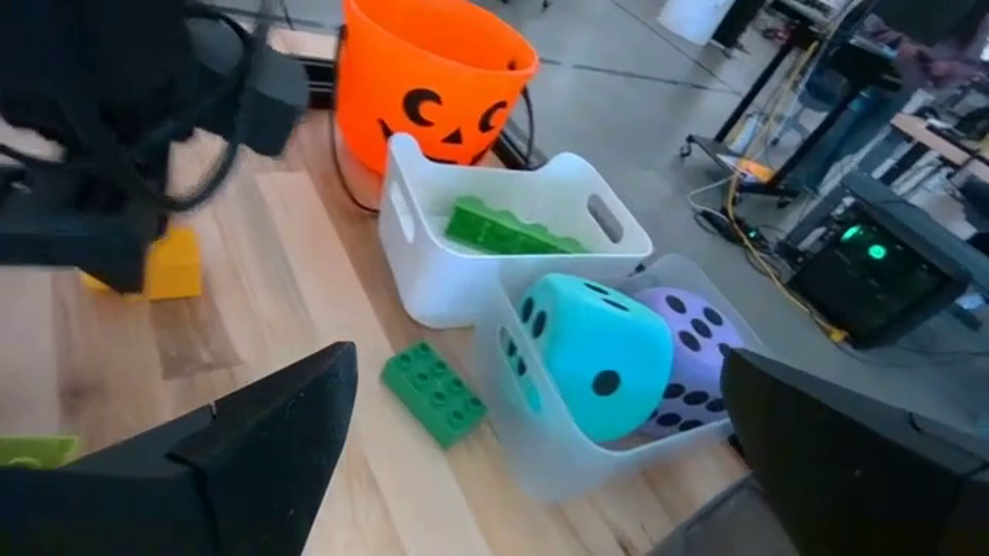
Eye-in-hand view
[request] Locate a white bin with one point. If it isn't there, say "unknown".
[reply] (418, 264)
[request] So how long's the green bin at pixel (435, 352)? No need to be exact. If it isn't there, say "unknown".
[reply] unknown
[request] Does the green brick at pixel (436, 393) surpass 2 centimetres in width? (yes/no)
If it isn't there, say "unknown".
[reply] Yes
